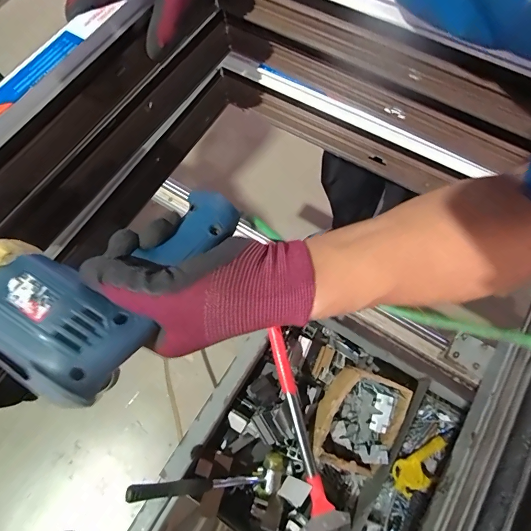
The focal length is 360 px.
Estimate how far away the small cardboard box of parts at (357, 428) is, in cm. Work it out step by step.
Edges: (375, 374), (338, 470)
Physical size across the view ≈ 19.6 cm
Apparent size = √((375 - 338)² + (470 - 374)²) = 103 px
Depth = focal length · physical size / apparent size = 360 · 19.6 / 103 = 68.5 cm
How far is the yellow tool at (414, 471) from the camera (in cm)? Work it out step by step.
Edges: (393, 479), (446, 445)
Physical size across the view ≈ 12.2 cm
Apparent size = √((446 - 393)² + (479 - 445)²) = 63 px
Depth = focal length · physical size / apparent size = 360 · 12.2 / 63 = 69.7 cm
